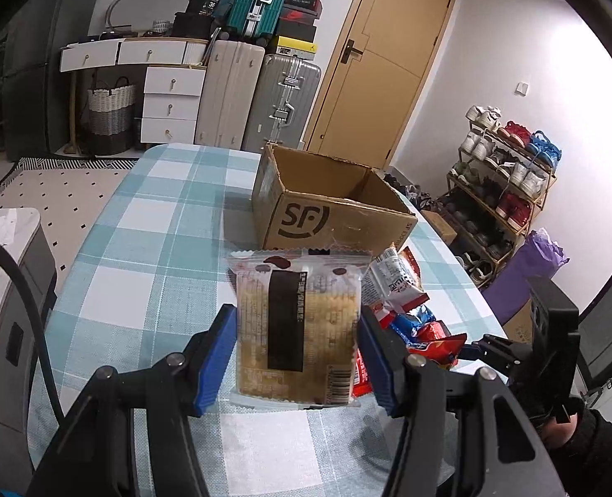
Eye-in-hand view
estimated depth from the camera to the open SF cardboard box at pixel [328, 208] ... 35.6 centimeters
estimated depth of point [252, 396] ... 10.9 centimeters
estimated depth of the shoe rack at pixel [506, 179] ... 133.1 centimeters
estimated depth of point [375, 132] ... 250.2 centimeters
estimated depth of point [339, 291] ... 11.5 centimeters
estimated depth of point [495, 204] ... 151.4 centimeters
